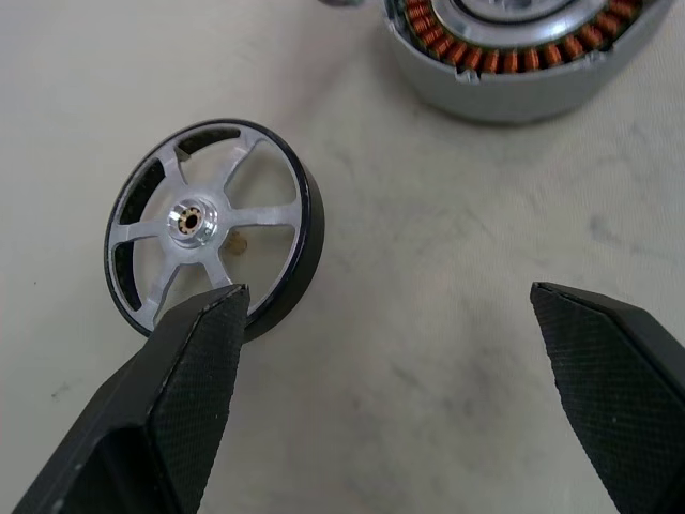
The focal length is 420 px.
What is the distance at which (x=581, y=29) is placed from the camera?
12.8 cm

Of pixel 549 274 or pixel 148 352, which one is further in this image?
pixel 549 274

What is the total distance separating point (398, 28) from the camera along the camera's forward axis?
14.6cm

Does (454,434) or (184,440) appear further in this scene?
(454,434)

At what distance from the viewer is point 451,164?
0.158m

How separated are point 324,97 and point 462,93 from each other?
0.213 feet

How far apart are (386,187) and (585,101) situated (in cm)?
7.6

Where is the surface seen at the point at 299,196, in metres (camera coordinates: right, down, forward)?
(-0.017, -0.022, 0.148)

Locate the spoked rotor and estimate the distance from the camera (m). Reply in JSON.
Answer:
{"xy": [209, 225], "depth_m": 0.153}

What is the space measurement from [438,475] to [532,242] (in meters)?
0.083

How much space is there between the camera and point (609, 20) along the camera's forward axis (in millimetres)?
125

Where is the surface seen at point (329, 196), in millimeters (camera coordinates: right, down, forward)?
(-8, -26, 172)

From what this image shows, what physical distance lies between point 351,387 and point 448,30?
0.127 m

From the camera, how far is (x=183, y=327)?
7.3cm

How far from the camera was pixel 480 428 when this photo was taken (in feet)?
0.442

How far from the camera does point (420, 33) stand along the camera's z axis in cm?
14.3

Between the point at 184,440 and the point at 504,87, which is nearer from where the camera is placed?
the point at 184,440

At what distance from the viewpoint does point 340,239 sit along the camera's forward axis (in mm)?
166
